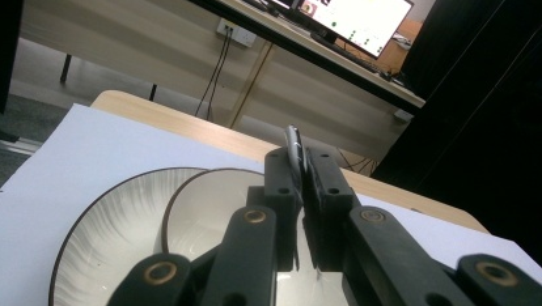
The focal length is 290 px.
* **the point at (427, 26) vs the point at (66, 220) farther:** the point at (427, 26)
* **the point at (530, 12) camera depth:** 1092 millimetres
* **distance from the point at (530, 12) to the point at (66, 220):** 1562 millimetres
